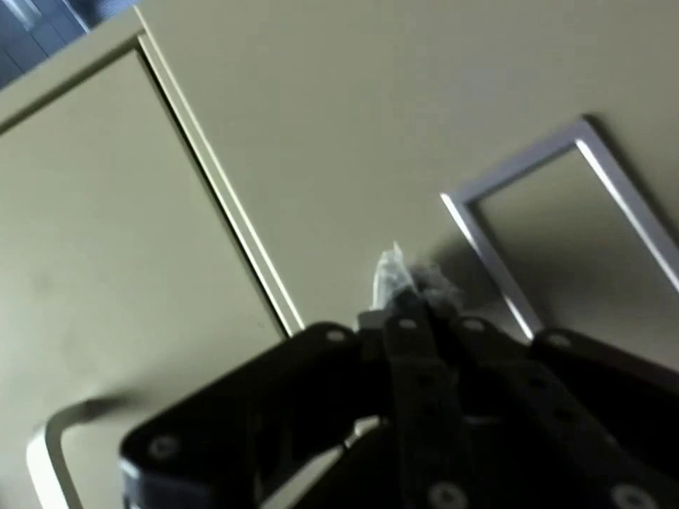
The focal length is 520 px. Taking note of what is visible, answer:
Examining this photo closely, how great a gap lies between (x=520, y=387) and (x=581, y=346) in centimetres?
3.1

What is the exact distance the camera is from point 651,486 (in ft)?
0.238

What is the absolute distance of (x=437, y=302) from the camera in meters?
0.143

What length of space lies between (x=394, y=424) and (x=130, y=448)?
43mm

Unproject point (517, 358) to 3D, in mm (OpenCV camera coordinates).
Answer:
(38, 22, 114)

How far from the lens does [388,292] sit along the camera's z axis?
0.158m

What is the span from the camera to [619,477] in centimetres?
7.4

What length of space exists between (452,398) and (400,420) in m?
0.012

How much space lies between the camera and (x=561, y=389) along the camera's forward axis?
9.8cm

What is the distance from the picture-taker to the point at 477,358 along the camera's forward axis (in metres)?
0.114

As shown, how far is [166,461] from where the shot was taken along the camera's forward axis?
81mm

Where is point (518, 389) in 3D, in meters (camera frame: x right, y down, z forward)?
(0.032, 0.025, 0.097)

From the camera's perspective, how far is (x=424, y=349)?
0.116 metres

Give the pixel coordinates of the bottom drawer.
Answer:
(416,141)

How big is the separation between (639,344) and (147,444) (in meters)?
0.186
